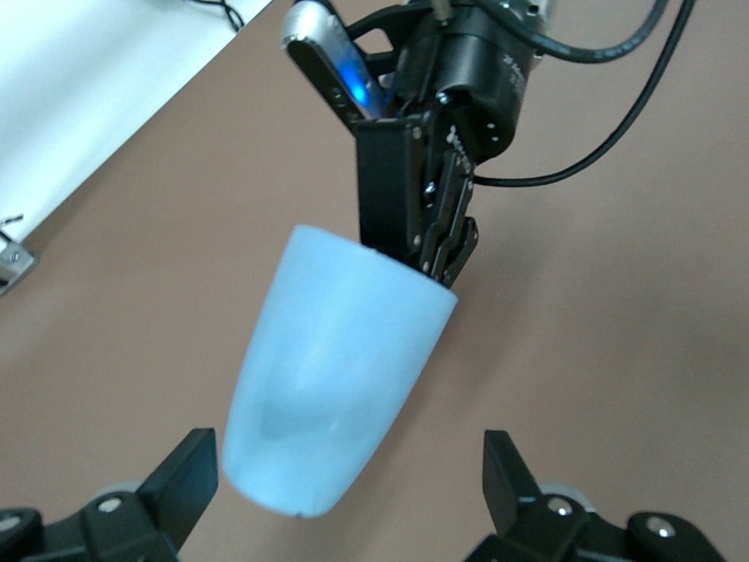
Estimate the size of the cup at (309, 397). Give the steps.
Real size ≈ 13.1 cm
Edges: (256, 504), (381, 254)
Apparent size = √((381 − 256)² + (504 − 254)²) = 280 px
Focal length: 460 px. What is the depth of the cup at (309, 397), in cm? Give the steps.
Distance = focal length × real size / apparent size = 460 × 13.1 / 280 = 21.5 cm
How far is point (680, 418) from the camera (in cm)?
43.2
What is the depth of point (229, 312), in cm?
52.0
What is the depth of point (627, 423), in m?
0.436
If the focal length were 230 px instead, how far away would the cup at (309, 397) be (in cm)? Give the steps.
Distance = focal length × real size / apparent size = 230 × 13.1 / 280 = 10.8 cm
